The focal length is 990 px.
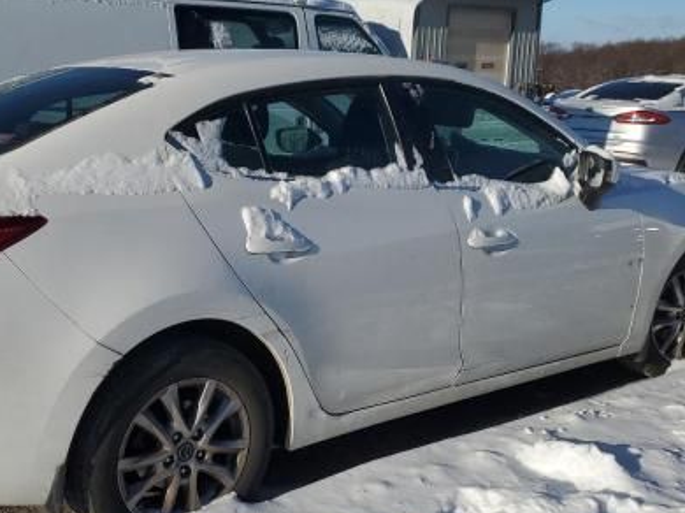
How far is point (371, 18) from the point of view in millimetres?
11936

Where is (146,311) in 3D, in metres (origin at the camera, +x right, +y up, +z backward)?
(-0.58, -0.16, -2.89)

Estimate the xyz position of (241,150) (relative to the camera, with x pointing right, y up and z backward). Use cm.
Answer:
(-34, 36, -333)

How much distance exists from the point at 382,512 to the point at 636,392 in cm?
188

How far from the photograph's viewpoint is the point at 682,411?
14.4 feet

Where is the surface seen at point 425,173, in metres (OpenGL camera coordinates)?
(0.31, 0.31, -3.77)

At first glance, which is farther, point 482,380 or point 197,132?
point 482,380

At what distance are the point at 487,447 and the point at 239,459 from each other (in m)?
1.12

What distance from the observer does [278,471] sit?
12.3 ft

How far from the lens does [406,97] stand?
12.7 ft

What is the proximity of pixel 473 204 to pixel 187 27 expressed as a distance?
4171 mm

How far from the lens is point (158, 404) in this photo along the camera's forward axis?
304 centimetres

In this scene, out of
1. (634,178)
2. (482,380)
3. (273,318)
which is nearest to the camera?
(273,318)

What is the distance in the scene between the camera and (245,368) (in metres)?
3.18

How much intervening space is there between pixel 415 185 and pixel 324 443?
45.7 inches

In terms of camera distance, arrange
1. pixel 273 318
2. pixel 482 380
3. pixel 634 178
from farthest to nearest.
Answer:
pixel 634 178 → pixel 482 380 → pixel 273 318

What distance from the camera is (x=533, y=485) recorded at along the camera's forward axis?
3534mm

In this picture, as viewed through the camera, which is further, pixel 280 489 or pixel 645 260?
pixel 645 260

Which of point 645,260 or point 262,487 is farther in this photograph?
point 645,260

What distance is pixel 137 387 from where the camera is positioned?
293 cm

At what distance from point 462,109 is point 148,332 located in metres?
1.77

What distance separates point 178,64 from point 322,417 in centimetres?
138

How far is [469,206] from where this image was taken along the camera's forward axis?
3.81 metres
